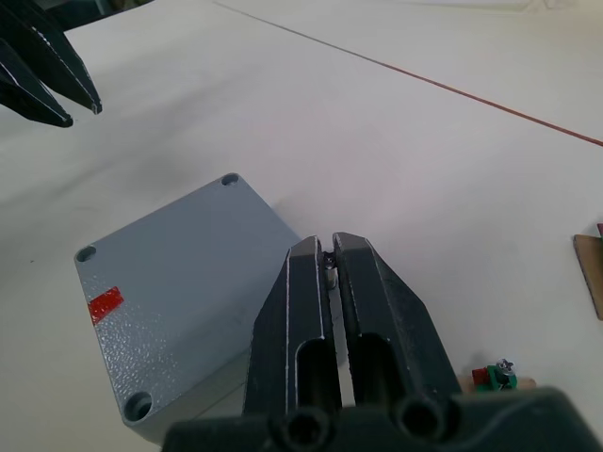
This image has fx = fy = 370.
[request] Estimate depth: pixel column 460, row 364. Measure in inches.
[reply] Around 5.5 inches
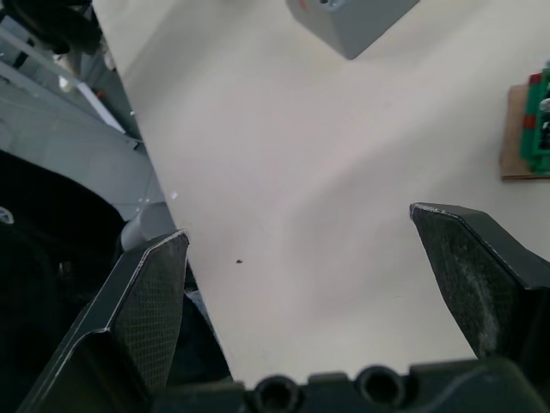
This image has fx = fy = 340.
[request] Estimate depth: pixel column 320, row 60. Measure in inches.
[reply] Around 9.3 inches
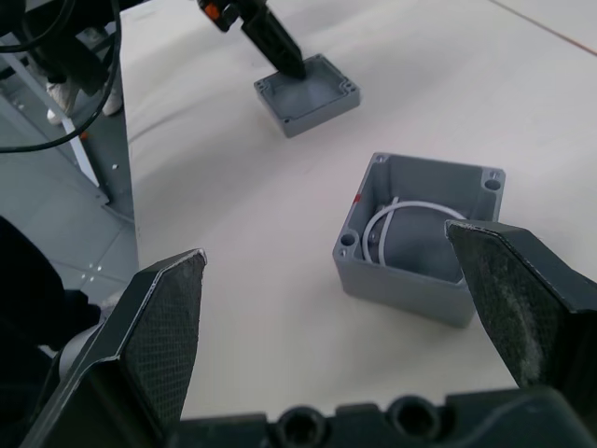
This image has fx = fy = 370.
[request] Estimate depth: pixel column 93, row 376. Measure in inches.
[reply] Around 2.4 inches
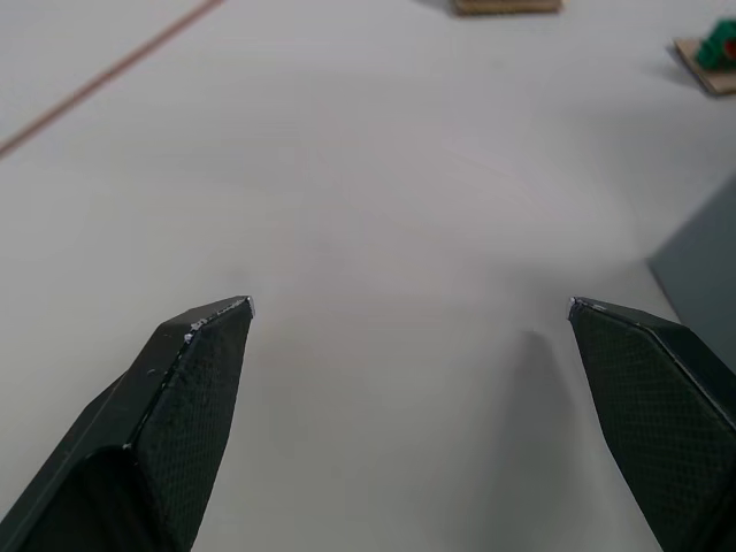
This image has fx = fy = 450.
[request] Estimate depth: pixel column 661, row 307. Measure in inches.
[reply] Around 5.0 inches
